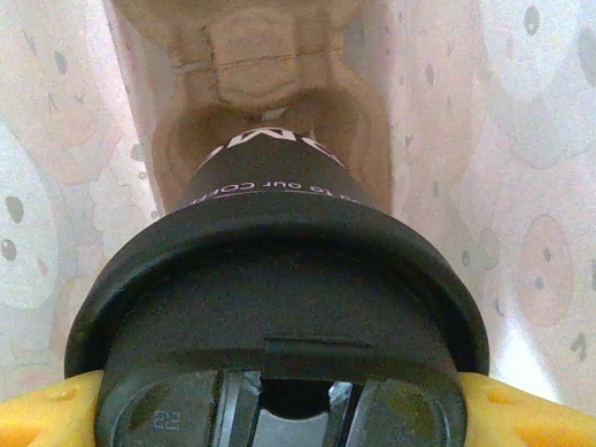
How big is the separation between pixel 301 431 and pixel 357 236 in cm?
3.4

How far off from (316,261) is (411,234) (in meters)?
0.02

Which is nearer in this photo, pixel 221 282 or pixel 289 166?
pixel 221 282

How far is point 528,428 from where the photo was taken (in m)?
0.07

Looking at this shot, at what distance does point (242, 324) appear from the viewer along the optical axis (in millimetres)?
67

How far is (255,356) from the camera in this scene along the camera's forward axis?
0.06 meters

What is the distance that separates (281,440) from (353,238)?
36 millimetres

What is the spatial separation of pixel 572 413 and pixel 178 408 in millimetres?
64

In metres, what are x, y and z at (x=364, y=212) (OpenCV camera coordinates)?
(0.012, -0.002, 0.083)

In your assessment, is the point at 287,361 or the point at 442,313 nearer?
the point at 287,361

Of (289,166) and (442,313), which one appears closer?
(442,313)

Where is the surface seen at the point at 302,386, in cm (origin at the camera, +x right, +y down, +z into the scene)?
(0.1, 2.7, 7.4)

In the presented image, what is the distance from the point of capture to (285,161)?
0.11 meters

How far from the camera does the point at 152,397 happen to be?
69 millimetres

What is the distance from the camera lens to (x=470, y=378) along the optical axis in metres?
0.09

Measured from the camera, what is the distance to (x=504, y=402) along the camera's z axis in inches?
3.14

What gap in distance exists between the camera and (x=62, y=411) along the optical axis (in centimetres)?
7.2
